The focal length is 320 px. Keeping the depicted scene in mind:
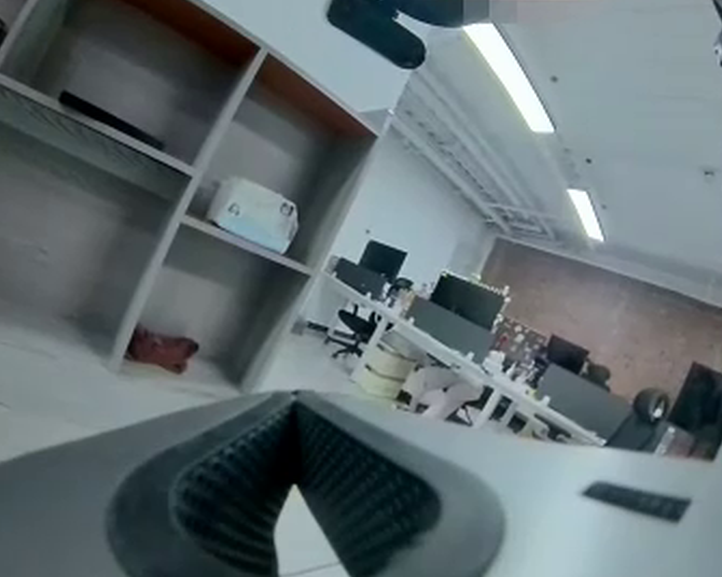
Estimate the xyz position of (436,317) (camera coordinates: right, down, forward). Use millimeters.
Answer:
(594, 232, 2619)

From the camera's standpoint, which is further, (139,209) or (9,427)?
(139,209)

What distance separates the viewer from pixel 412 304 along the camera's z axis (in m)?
2.790

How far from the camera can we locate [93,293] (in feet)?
1.438

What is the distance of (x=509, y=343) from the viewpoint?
7.778ft

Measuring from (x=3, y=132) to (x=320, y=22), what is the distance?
591mm

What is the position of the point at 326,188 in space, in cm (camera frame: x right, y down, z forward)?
(-6.2, -19.1, 59.8)

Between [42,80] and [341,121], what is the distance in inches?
19.78

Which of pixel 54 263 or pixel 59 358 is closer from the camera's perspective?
pixel 59 358

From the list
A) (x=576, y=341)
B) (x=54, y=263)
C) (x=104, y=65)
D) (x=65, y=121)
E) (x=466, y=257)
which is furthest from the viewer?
(x=466, y=257)

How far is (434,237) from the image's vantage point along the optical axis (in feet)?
15.430

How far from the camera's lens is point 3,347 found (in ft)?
0.905

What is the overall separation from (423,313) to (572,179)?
88.79 inches

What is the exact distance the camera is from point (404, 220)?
13.992 ft

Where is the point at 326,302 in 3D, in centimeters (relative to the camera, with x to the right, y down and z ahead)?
(-39.4, 16.7, 378.5)

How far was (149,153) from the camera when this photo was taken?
328 millimetres

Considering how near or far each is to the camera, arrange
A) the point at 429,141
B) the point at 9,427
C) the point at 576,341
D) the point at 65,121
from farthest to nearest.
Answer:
1. the point at 576,341
2. the point at 429,141
3. the point at 65,121
4. the point at 9,427

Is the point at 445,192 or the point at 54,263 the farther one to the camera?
the point at 445,192

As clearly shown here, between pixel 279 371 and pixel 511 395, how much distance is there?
1.594m

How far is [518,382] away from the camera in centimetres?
223.2

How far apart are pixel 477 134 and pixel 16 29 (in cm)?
353.2

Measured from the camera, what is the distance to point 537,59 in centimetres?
188.4

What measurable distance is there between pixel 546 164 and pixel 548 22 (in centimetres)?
183.5
